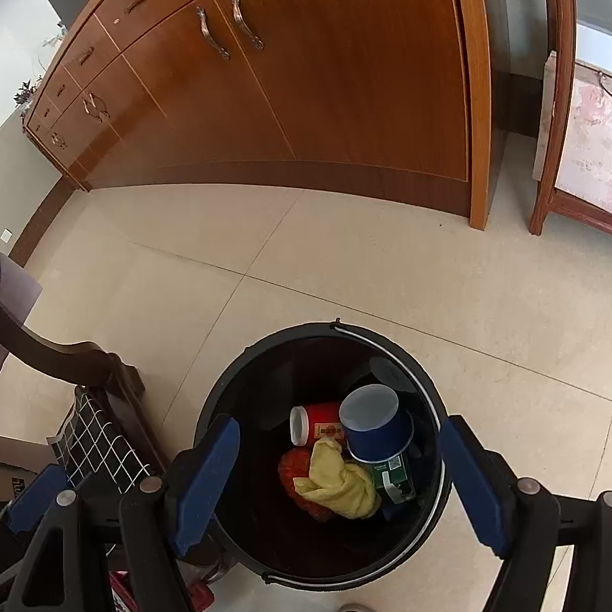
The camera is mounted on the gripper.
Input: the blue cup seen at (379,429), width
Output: 7.1cm
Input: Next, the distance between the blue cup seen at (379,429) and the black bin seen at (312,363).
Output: 10.1cm
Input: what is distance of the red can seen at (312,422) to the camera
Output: 38.4cm
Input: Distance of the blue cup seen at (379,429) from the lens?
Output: 32.3cm
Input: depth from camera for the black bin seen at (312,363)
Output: 35.0cm
